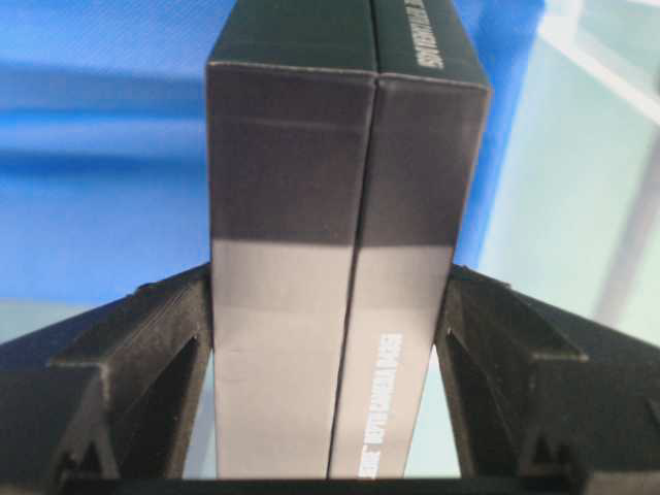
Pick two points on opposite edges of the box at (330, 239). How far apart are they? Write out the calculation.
True size ≈ 4.7 cm
Endpoints: (210, 239), (456, 239)
Size in pixels = 456 - 210 = 246 px
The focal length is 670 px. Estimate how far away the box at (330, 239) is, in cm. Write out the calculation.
Distance from the camera = focal length · true size / size in pixels = 670 · 4.7 / 246 = 12.8 cm
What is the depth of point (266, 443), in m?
0.17
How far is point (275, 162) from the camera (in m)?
0.12
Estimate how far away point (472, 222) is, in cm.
24.8
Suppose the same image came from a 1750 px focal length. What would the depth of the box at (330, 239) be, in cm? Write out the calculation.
Distance from the camera = focal length · true size / size in pixels = 1750 · 4.7 / 246 = 33.4 cm
